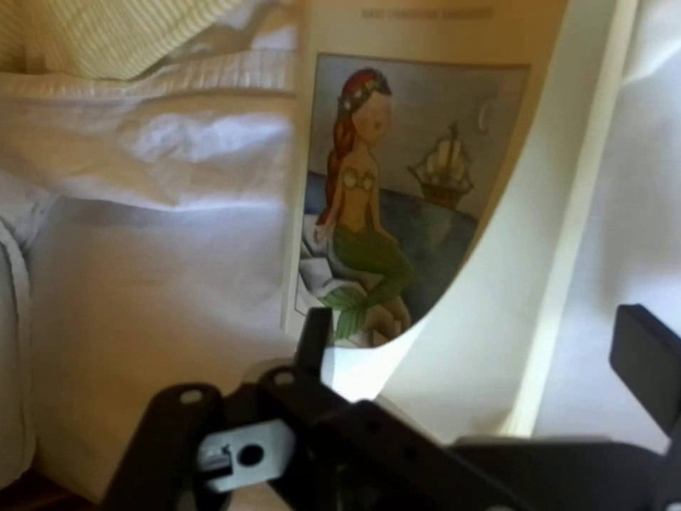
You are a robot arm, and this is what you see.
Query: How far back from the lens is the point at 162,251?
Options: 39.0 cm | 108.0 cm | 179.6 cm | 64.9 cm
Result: 39.0 cm
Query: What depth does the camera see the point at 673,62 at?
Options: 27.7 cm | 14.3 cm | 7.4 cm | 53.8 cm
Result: 14.3 cm
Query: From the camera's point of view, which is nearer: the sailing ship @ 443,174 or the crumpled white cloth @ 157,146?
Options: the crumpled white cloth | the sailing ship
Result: the sailing ship
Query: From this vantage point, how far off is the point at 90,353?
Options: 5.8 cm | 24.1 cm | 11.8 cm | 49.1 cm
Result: 49.1 cm
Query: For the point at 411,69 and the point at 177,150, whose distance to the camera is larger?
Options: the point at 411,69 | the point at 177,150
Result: the point at 177,150
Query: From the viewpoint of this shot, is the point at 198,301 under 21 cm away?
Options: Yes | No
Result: No
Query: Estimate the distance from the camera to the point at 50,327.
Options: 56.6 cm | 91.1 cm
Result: 56.6 cm
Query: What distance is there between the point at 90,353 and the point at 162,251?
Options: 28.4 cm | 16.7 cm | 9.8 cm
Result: 16.7 cm
